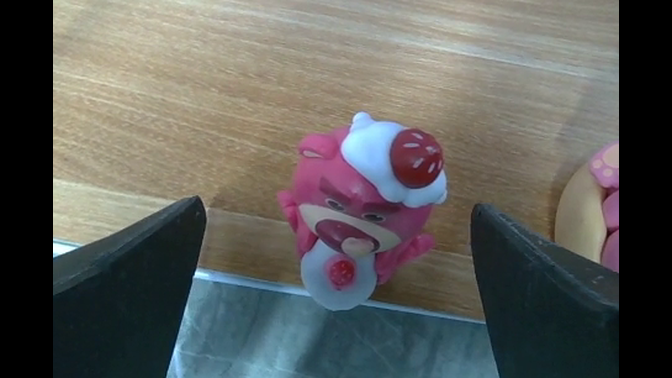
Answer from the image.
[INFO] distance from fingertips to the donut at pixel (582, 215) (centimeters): 7.7
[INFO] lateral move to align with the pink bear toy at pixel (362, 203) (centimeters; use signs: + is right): +0.8
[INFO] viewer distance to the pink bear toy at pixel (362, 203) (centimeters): 11.2
